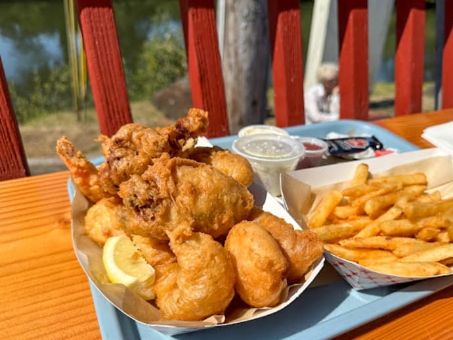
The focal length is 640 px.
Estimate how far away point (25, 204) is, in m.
0.570
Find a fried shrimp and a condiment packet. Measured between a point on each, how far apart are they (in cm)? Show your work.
Fried shrimp: at (195, 279), depth ≈ 39.5 cm
Condiment packet: at (355, 146), depth ≈ 66.8 cm
Gap across the image ≈ 17.3 cm
Depth gap = 66.8 - 39.5 = 27.3 cm
Distance = sqrt(gap across the image^2 + depth gap^2) = sqrt(17.3^2 + 27.3^2) = 32.3 cm
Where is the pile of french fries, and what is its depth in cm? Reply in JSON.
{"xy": [402, 226], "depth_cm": 49.8}
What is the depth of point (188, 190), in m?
0.429
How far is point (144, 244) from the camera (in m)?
0.450
